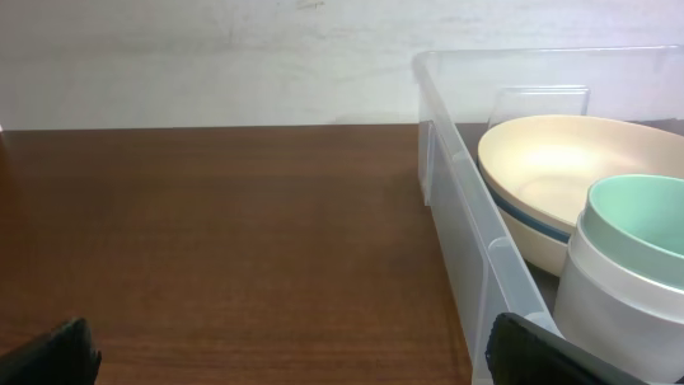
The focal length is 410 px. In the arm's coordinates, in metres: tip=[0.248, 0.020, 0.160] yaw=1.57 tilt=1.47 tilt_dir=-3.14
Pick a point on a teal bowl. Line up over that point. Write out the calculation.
Teal bowl: pixel (643, 207)
Going straight down, the gripper lands: below the image
Error right in the image ≈ 0.194 m
Error up in the image ≈ 0.128 m
Image right, in the arm's axes = (cos(yaw), sin(yaw)) = (cos(1.57), sin(1.57)) = (0.001, 1.000)
Image up, in the arm's axes = (-sin(yaw), cos(yaw)) = (-1.000, 0.001)
Move = error right × image right + error up × image up = 0.194 × (0.001, 1.000) + 0.128 × (-1.000, 0.001) = (-0.128, 0.194) m
Target = tip + move = (0.248, 0.020) + (-0.128, 0.194) = (0.120, 0.214) m
Length of the move = √((-0.128)² + 0.194²) = 0.232 m
Lined up to begin with (within 0.02 m)? 0.232 ≥ 0.02, so no
